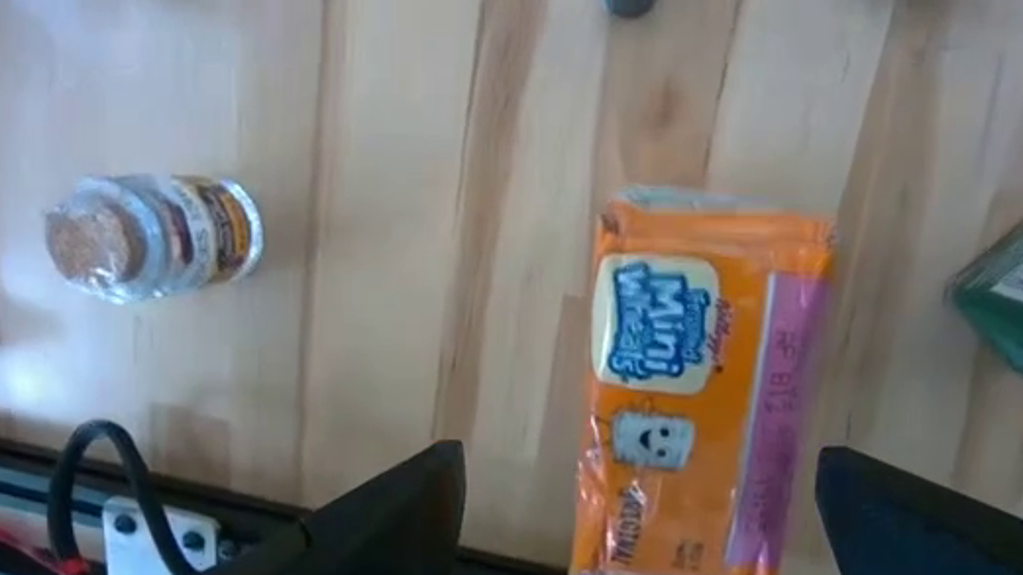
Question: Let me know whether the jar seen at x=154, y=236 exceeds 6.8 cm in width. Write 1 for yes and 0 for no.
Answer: 0

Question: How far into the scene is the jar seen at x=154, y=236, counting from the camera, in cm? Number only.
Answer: 19.4

